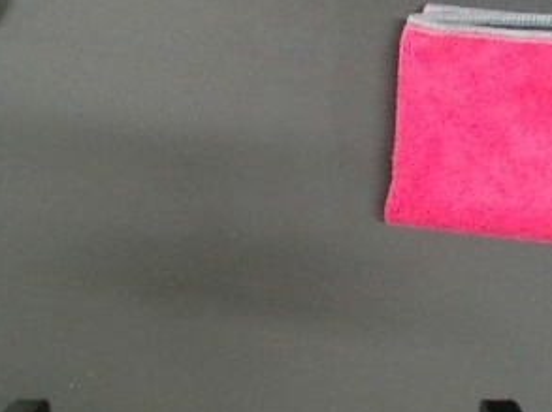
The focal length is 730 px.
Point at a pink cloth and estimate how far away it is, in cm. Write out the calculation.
Position in the image: (513, 113)
Edges: (504, 236), (524, 16)
Size in pixels = √((524 − 504)² + (236 − 16)²) = 221 px
Real size ≈ 11.8 cm
Depth = focal length × real size ÷ size in pixels = 730 × 11.8 ÷ 221 = 39.0 cm
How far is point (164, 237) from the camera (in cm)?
45.6
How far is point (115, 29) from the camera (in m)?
0.436
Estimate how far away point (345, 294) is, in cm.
43.9
